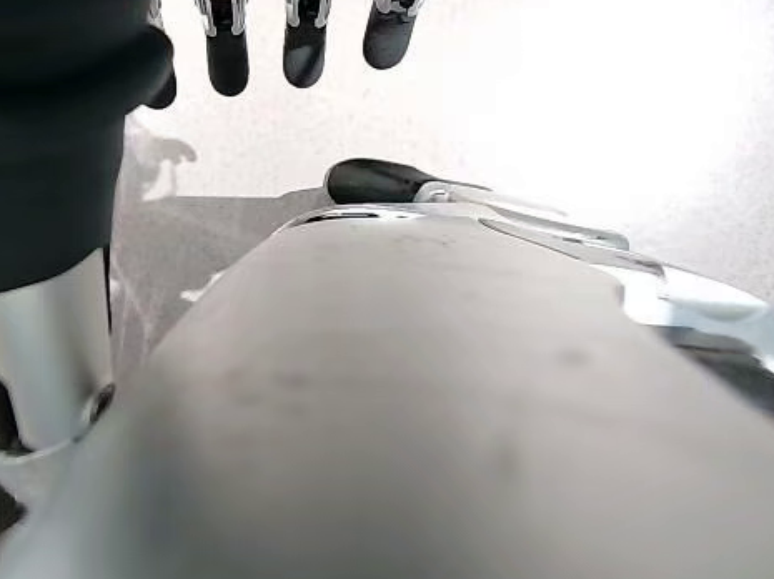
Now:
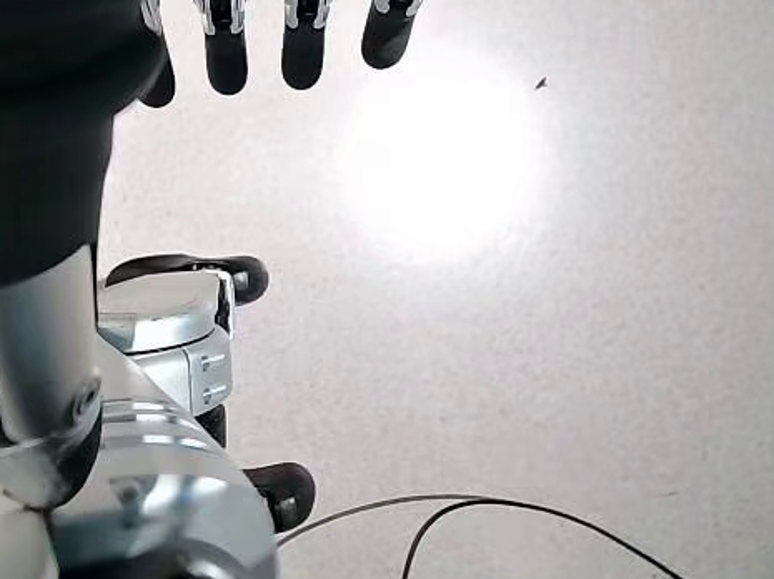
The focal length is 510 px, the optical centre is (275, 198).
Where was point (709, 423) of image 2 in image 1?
out of view
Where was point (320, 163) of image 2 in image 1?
[592, 105]
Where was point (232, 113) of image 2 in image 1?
[505, 21]
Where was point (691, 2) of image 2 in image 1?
out of view
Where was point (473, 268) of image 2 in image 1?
[729, 268]
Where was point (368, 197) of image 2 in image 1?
[636, 157]
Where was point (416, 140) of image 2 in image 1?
[723, 108]
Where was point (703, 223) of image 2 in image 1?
out of view
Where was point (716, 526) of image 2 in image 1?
out of view
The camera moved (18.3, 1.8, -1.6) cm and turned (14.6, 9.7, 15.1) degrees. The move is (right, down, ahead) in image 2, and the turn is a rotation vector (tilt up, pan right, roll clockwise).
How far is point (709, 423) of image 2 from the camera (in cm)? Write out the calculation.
In image 1: out of view, so can't triangulate
Estimated depth ≈ 60.3 cm
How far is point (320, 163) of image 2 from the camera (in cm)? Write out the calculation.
In image 1: (592, 105)
Lens distortion: small
Without the rotation = (592, 105) rotated by (-14.6, -9.7, -15.1) degrees = (462, 177)
Disparity in x = 462 - 320 = 142 px
Pixels from centre = 462 - 275 = 187 px
Depth = (focal length × move right - pixels from centre × move ahead) / disparity = (510 × 18.3 - 187 × (-1.6)) / 142 = (9333 - (-299.2)) / 142 = 9632.2 / 142 = 67.8 cm
